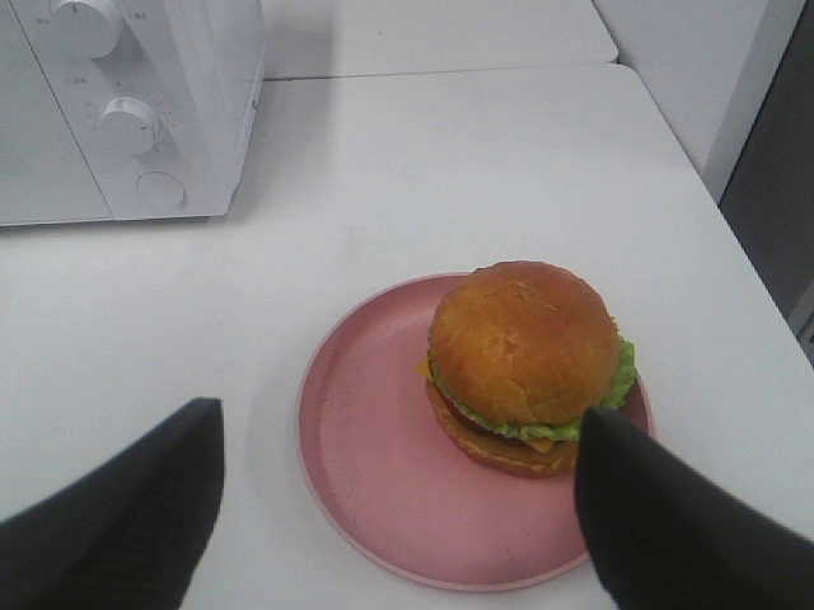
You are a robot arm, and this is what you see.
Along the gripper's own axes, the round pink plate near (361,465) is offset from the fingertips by 0.9 in to the left, 6.0 in down and 7.8 in forward.
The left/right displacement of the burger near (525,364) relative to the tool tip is 2.3 in to the right.
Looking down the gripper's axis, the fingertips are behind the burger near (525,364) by 6.6 in.
